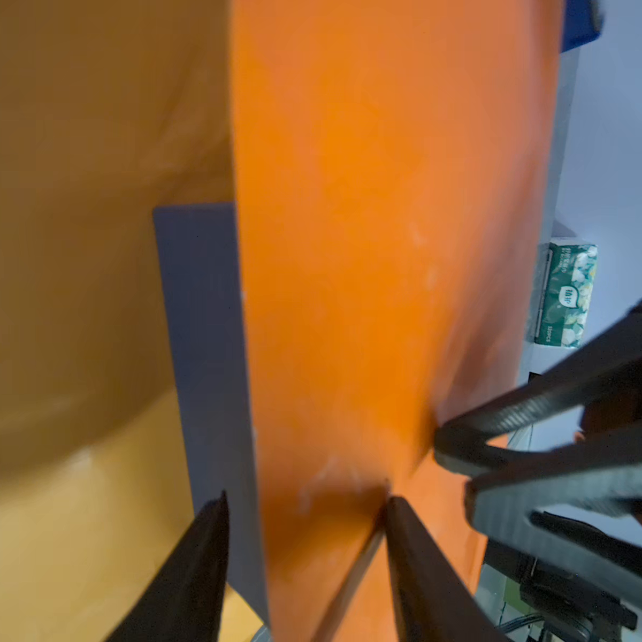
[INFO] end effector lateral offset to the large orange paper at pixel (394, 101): 1.6cm to the right
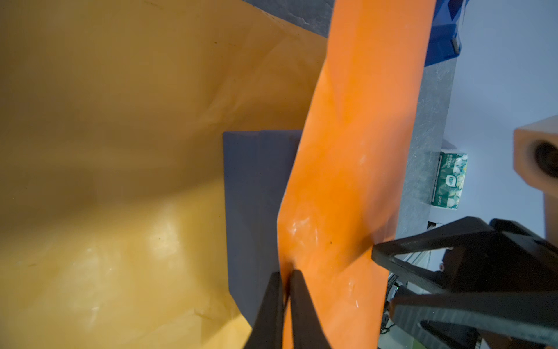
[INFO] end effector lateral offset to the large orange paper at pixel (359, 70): 3.2cm to the right
